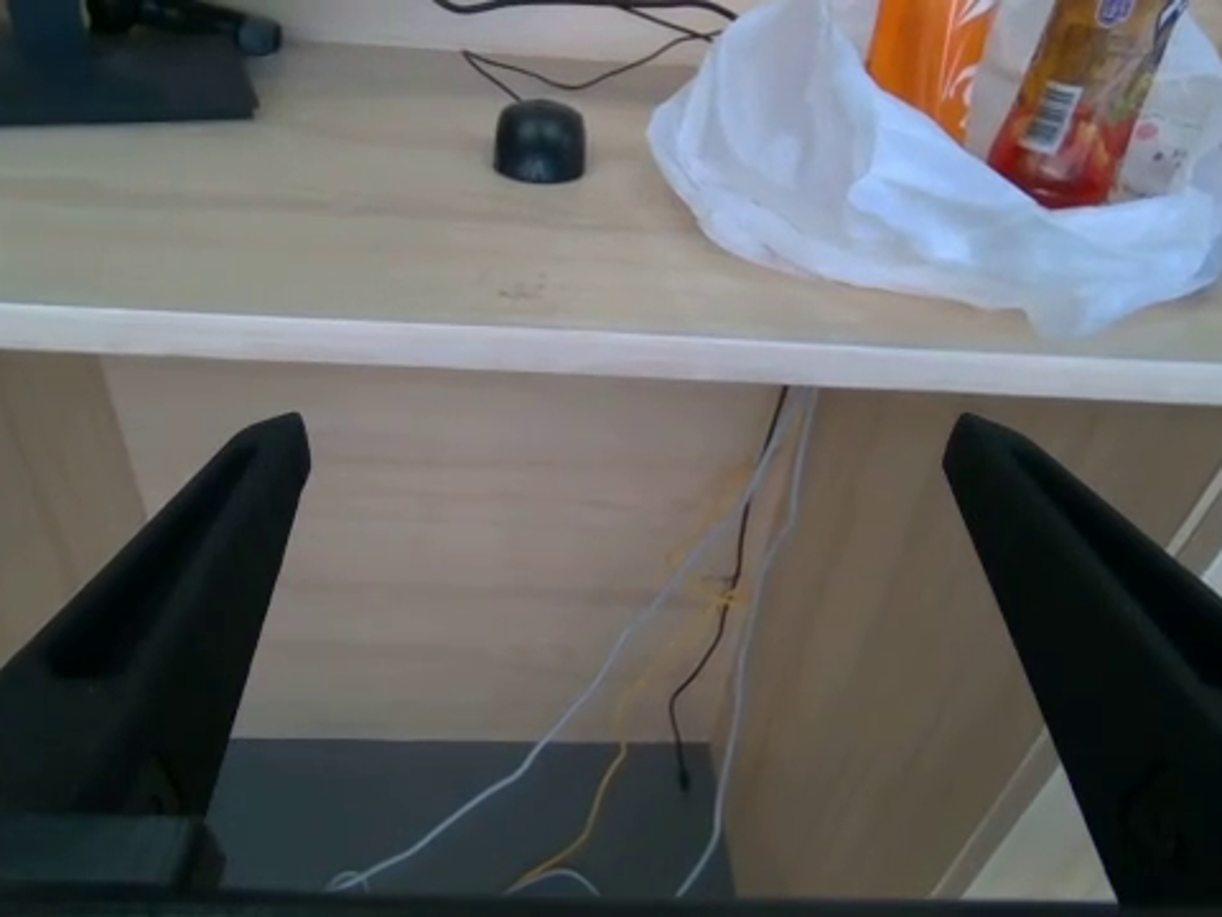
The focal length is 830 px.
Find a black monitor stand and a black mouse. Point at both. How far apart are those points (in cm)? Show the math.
Black monitor stand: pixel (44, 75), depth ≈ 50.0 cm
Black mouse: pixel (535, 138), depth ≈ 44.4 cm
Difference across the image ≈ 30.9 cm
Depth difference = 50.0 − 44.4 = 5.6 cm
Distance = √(difference across the image² + depth difference²) = √(30.9² + 5.6²) = 31.4 cm
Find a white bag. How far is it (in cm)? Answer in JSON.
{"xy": [938, 233], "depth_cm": 30.0}
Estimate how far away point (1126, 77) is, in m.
0.415
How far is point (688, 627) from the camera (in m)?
1.081
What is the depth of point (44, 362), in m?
0.733
